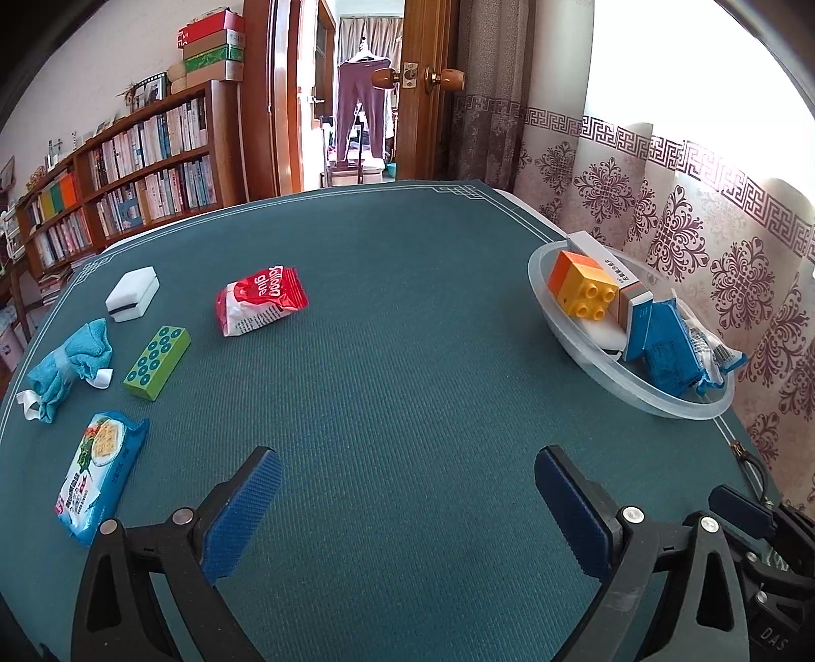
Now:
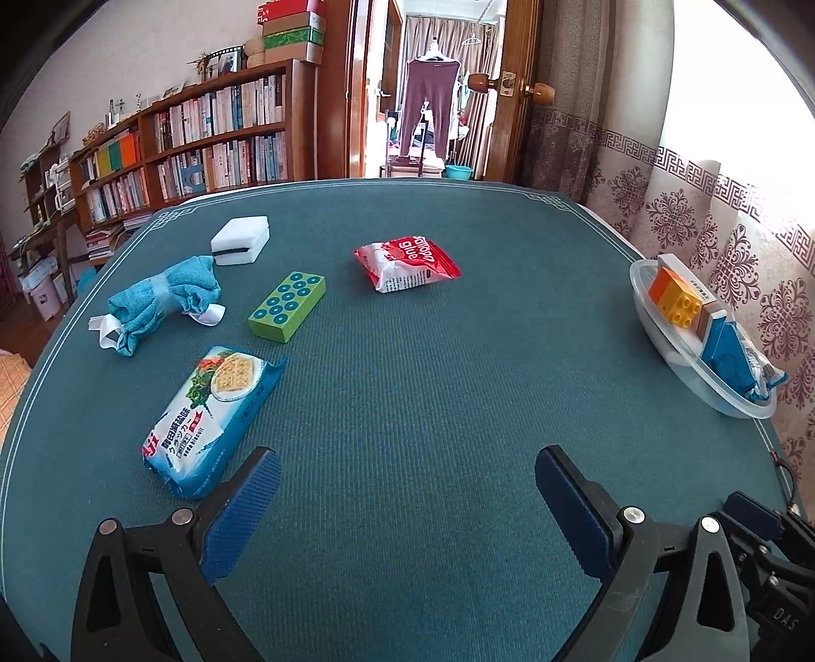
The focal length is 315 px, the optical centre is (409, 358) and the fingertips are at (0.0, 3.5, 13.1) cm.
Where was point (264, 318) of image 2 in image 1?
[133, 380]
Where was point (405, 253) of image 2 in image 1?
[258, 289]
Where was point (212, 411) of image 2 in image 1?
[92, 475]
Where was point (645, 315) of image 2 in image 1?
[544, 312]
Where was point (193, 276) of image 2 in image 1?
[82, 346]
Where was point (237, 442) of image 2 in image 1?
[117, 498]
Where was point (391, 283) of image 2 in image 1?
[244, 324]
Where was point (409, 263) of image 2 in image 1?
[254, 301]
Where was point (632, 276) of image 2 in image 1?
[530, 267]
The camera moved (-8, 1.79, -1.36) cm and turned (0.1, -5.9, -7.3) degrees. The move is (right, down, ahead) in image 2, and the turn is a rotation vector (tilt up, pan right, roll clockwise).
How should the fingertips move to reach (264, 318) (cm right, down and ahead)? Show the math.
Same point in image 1: (133, 380)
Lens distortion: too large to triangulate
Depth by eye ≈ 18.6 cm
Right of the camera ≈ -9.4 cm
Down from the camera ≈ -2.5 cm
From the fingertips = (right, down, depth) - fingertips = (-9.4, -2.5, 18.6) - (0.0, 3.5, 13.1) = (-9.4, -6.0, 5.5) cm
Between the fingers? no
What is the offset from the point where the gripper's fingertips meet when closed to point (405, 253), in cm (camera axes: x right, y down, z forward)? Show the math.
Same point in image 1: (258, 289)
Lens distortion: too large to triangulate
Depth by eye ≈ 23.6 cm
Right of the camera ≈ -0.3 cm
Down from the camera ≈ -8.2 cm
From the fingertips = (right, down, depth) - fingertips = (-0.3, -8.2, 23.6) - (0.0, 3.5, 13.1) = (-0.3, -11.7, 10.5) cm
Between the fingers? no
